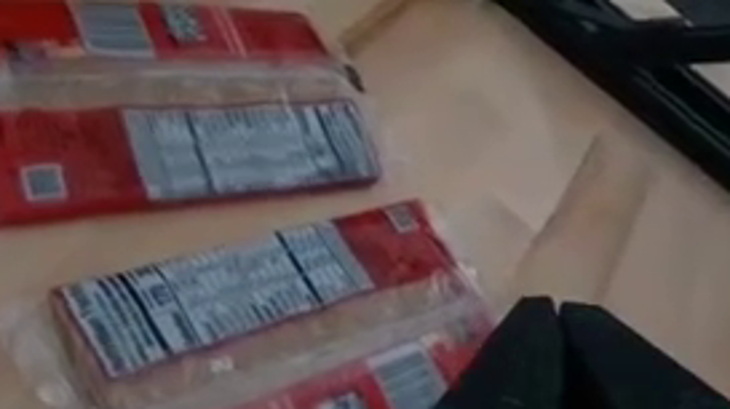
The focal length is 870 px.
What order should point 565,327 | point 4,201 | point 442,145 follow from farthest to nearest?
point 442,145 > point 4,201 > point 565,327

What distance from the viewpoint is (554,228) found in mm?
444

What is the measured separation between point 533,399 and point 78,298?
0.813ft

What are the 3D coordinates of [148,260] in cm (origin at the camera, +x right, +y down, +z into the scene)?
(-7.7, 2.0, 32.9)

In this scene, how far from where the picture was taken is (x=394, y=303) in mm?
347

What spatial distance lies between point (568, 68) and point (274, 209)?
267mm

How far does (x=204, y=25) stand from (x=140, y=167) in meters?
0.089

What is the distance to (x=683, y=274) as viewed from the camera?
1.542 feet

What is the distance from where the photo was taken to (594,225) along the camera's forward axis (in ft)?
1.512

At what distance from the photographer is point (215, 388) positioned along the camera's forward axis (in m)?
0.294

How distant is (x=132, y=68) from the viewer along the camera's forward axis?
36.6 cm

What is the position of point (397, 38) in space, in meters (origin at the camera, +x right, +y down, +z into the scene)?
(0.020, -0.093, 0.488)

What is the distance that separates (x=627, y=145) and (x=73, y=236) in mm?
342

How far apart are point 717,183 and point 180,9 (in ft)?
1.168

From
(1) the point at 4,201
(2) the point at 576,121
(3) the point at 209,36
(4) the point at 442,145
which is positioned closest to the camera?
(1) the point at 4,201

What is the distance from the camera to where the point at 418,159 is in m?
0.431

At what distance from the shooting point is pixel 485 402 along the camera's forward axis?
7.6 cm

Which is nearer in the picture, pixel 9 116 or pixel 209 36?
pixel 9 116

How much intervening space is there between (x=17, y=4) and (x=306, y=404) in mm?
198

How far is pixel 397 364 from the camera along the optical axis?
1.076 feet

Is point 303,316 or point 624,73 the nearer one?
point 303,316

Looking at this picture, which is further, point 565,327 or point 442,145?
point 442,145

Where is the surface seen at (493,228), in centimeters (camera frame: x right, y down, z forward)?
(6.4, 1.2, 42.3)
